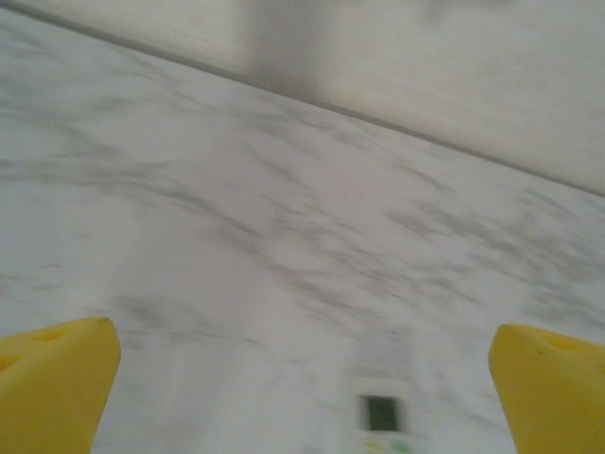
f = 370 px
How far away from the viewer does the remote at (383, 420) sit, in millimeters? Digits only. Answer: 323
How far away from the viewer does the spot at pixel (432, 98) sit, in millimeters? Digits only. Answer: 527
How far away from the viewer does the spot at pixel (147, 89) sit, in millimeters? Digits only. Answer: 451
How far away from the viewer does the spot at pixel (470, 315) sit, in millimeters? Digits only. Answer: 415
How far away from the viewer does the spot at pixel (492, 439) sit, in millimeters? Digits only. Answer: 344
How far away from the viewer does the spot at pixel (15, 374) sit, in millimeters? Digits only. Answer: 65
